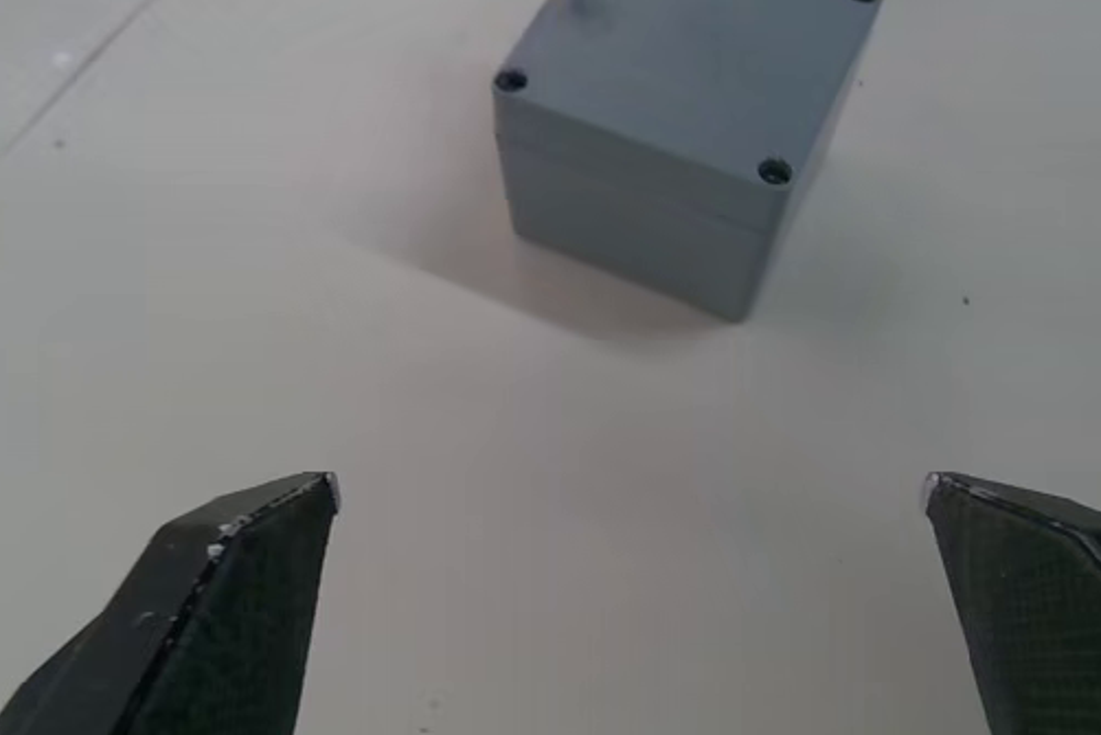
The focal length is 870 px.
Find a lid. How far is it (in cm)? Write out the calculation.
Location: (691, 69)
Endpoints: (541, 10), (833, 112)
Span in pixels = sqrt((833 - 541)**2 + (112 - 10)**2) = 309 px
Actual span ~ 7.9 cm
Depth = focal length * actual span / span in pixels = 870 * 7.9 / 309 = 22.2 cm
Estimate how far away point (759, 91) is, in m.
0.20
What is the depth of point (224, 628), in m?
0.07
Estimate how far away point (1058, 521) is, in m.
0.08
